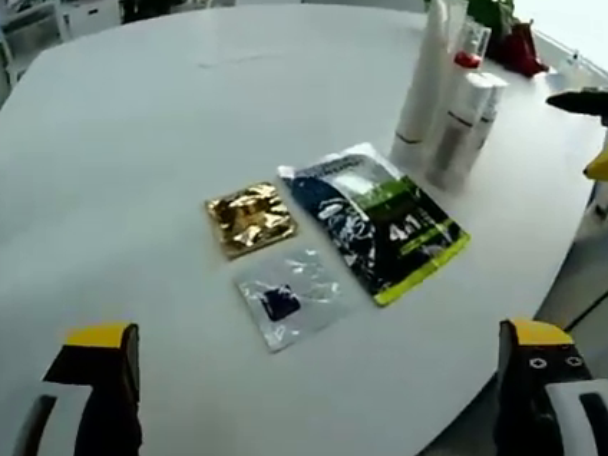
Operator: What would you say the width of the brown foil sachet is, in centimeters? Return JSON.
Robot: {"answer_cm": 6.3}
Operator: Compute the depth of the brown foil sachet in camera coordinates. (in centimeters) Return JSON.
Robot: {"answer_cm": 24.9}
